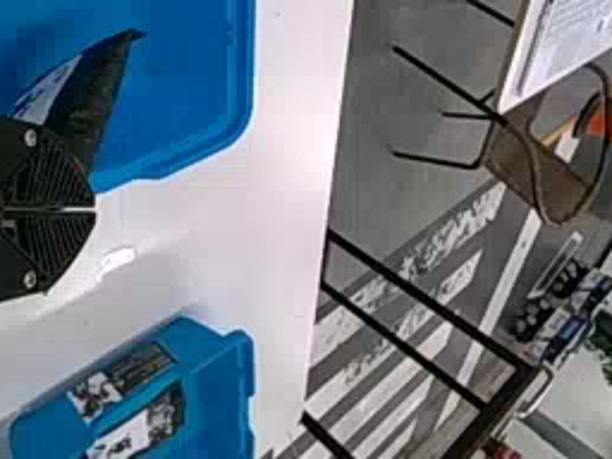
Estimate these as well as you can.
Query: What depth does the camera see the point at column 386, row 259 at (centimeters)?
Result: Around 291.7 cm.
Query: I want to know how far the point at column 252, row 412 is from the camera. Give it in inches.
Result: Around 30.0 in.
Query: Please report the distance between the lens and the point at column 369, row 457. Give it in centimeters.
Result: Around 515.3 cm.
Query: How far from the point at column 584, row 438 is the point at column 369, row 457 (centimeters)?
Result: Around 541.7 cm.
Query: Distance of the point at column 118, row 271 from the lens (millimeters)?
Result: Around 420 mm.
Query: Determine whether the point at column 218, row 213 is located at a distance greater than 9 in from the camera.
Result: Yep.
